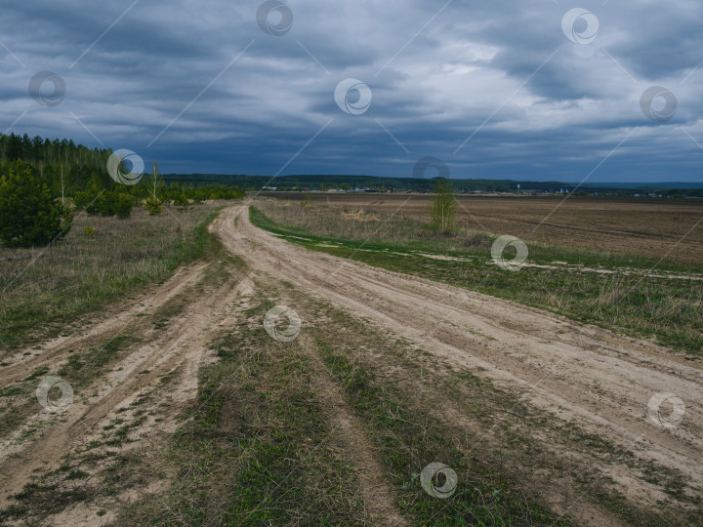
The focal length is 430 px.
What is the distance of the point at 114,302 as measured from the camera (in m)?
11.4

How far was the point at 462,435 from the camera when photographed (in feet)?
16.7

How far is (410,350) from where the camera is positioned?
7.92 metres

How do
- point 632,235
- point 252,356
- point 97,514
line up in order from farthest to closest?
point 632,235, point 252,356, point 97,514

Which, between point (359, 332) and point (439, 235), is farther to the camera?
point (439, 235)

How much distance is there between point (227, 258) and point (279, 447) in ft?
50.5

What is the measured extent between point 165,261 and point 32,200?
950 centimetres

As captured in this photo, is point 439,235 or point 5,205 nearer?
point 5,205

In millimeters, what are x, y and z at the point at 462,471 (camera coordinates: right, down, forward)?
(1120, 2113, 4413)

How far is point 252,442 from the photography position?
4.88 meters

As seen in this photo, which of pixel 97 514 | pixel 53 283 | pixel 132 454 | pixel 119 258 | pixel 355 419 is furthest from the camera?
pixel 119 258

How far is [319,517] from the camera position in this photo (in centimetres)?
377

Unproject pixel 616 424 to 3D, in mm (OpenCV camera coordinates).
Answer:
(3274, 1987, 5448)

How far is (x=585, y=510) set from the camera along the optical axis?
391 cm

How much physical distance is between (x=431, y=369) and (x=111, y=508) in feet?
15.6

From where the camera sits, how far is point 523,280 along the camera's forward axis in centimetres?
1473

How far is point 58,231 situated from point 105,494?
24.0 metres

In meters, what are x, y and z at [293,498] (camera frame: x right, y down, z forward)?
(-0.54, 2.18, 3.99)

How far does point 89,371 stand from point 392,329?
5614mm

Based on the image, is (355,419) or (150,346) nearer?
(355,419)

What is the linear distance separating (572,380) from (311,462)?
174 inches

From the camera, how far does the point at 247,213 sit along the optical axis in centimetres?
5417

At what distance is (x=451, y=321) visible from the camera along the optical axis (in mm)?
9812
